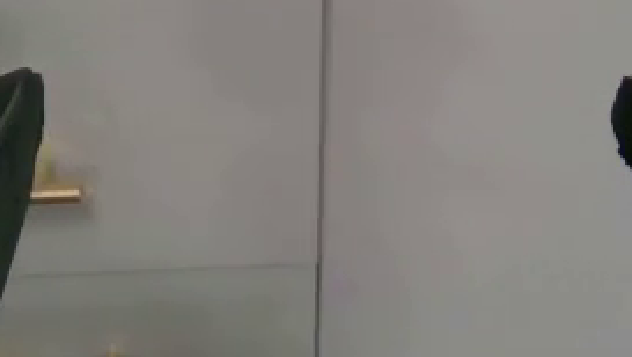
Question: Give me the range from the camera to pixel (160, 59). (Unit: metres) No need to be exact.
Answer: 0.37 metres

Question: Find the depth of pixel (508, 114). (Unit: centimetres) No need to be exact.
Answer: 42 centimetres

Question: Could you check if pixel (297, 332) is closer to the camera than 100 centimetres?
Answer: Yes

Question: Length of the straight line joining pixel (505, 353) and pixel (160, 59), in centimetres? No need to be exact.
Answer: 44 centimetres

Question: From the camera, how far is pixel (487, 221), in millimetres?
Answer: 501 millimetres

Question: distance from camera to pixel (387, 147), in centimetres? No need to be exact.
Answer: 43 centimetres

